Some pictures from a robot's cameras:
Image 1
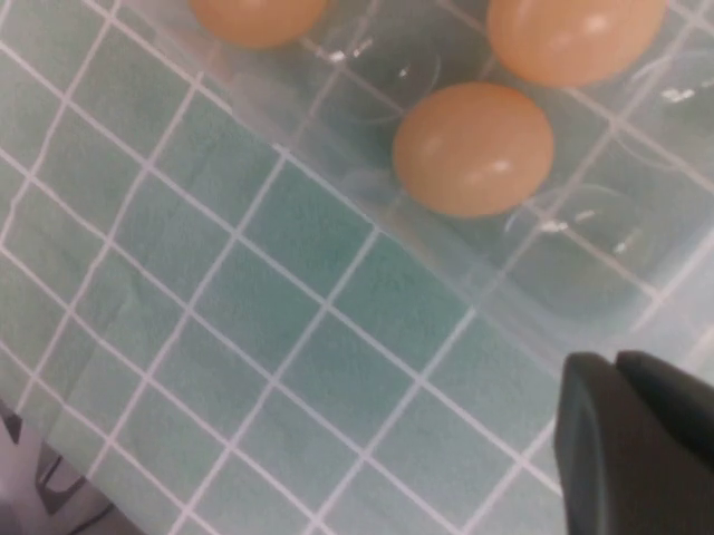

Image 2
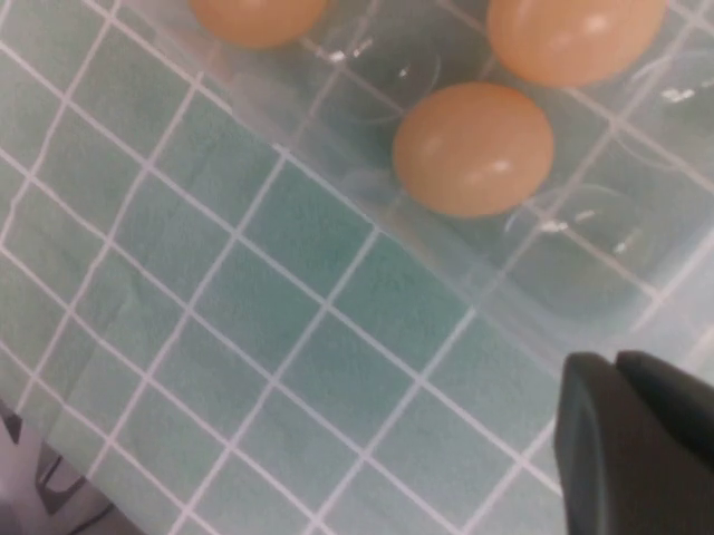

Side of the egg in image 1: right.
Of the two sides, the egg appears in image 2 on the right.
